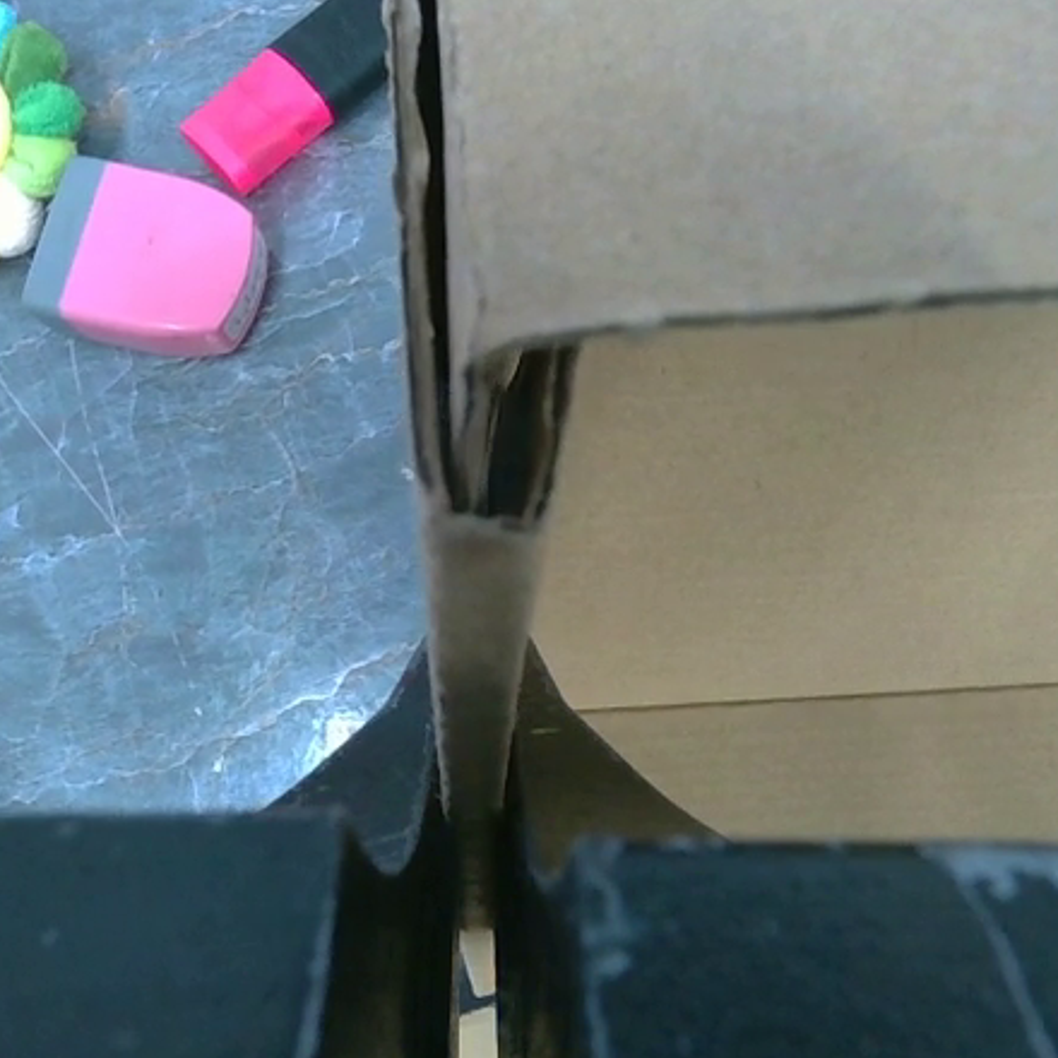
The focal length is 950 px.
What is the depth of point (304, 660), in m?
0.235
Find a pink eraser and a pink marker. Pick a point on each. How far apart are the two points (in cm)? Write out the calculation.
Pink eraser: pixel (150, 258), depth ≈ 23.2 cm
Pink marker: pixel (325, 61), depth ≈ 24.5 cm
Offset in the image plane ≈ 6.9 cm
Depth offset = 24.5 - 23.2 = 1.3 cm
Distance = √(offset in the image plane² + depth offset²) = √(6.9² + 1.3²) = 7.0 cm
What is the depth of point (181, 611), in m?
0.238
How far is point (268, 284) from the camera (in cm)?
25.2
